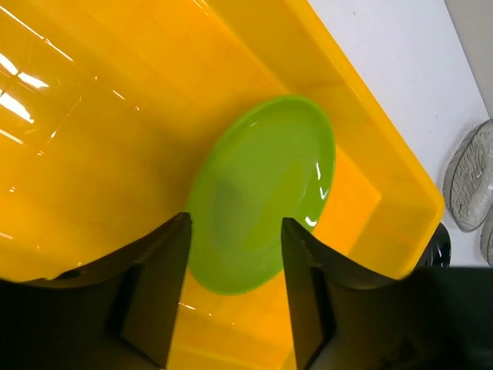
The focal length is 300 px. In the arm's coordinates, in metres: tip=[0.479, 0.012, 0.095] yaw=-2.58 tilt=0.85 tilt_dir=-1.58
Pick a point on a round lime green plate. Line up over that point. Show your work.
Round lime green plate: pixel (267, 171)
Spot straight below the gripper: (186, 195)
Offset right in the picture ≈ 0.063 m
Offset up in the picture ≈ 0.012 m
Picture right, in the arm's axes = (cos(yaw), sin(yaw)) = (cos(-2.58), sin(-2.58)) = (-0.846, -0.533)
Picture up, in the arm's axes = (-sin(yaw), cos(yaw)) = (0.533, -0.846)
Move = offset right × picture right + offset up × picture up = 0.063 × (-0.846, -0.533) + 0.012 × (0.533, -0.846) = (-0.047, -0.044) m
Target = tip + move = (0.479, 0.012) + (-0.047, -0.044) = (0.432, -0.032) m
Length of the move = √((-0.047)² + (-0.044)²) = 0.064 m
Lined up before moving (within 0.02 m)? 0.064 ≥ 0.02, so no
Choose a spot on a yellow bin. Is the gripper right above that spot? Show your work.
Yellow bin: pixel (120, 92)
Spot straight below the gripper: (186, 195)
Offset right in the picture ≈ -0.037 m
Offset up in the picture ≈ 0.066 m
Picture right, in the arm's axes = (cos(yaw), sin(yaw)) = (cos(-2.58), sin(-2.58)) = (-0.846, -0.533)
Picture up, in the arm's axes = (-sin(yaw), cos(yaw)) = (0.533, -0.846)
Move = offset right × picture right + offset up × picture up = -0.037 × (-0.846, -0.533) + 0.066 × (0.533, -0.846) = (0.066, -0.036) m
Target = tip + move = (0.479, 0.012) + (0.066, -0.036) = (0.545, -0.024) m
Length of the move = √(0.066² + (-0.036)²) = 0.075 m
Lined up (within 0.02 m)? 0.075 ≥ 0.02, so no
